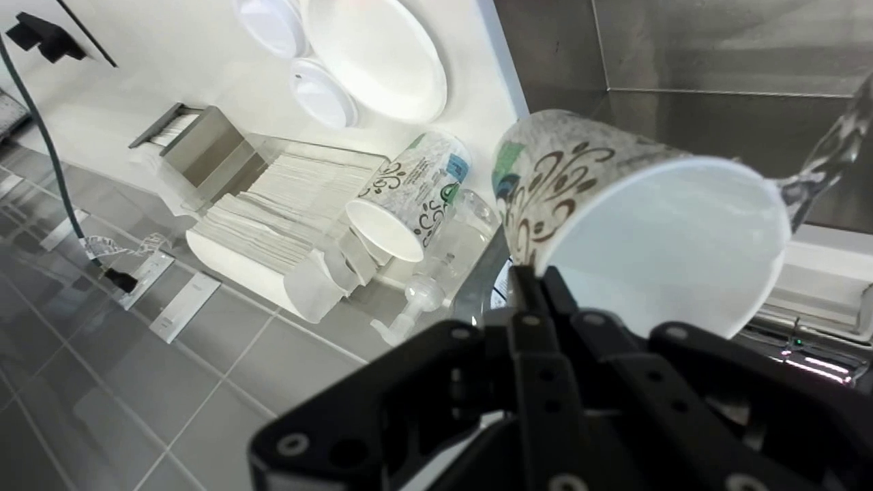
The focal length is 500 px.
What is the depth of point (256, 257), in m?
0.57
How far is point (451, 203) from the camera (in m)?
0.49
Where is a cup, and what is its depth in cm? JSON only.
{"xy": [395, 210], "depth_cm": 43.7}
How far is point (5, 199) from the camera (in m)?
1.40
